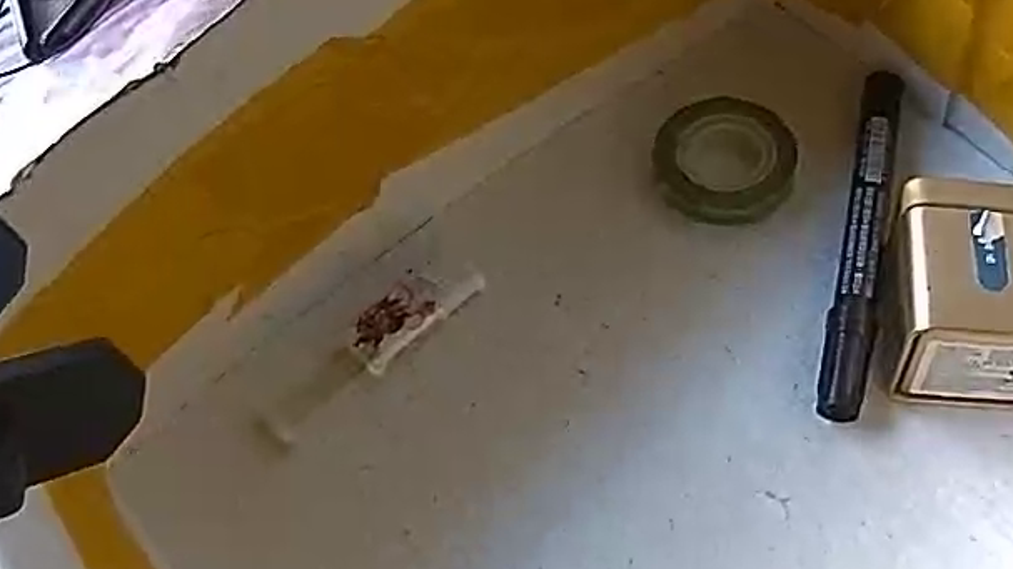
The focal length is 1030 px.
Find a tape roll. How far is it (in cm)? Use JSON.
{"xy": [725, 159], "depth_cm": 33.4}
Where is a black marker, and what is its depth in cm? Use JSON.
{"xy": [865, 249], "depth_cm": 30.7}
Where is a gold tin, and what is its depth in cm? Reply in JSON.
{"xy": [973, 294], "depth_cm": 26.3}
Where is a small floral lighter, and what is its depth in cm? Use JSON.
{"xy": [399, 317], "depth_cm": 31.0}
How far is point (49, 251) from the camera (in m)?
0.228
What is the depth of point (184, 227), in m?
0.263
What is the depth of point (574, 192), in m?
0.337
